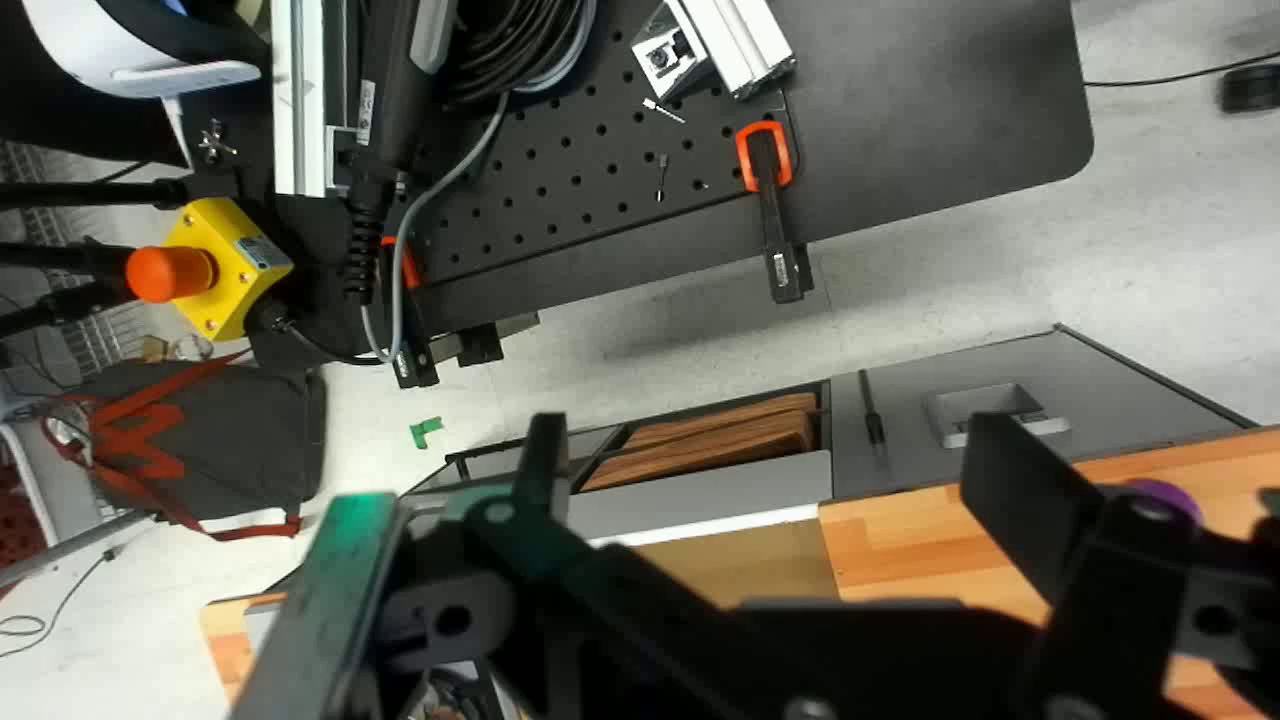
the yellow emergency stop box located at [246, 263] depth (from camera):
552 mm
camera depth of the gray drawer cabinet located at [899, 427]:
832 mm
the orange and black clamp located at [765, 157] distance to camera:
445 mm
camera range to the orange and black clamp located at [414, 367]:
580 mm
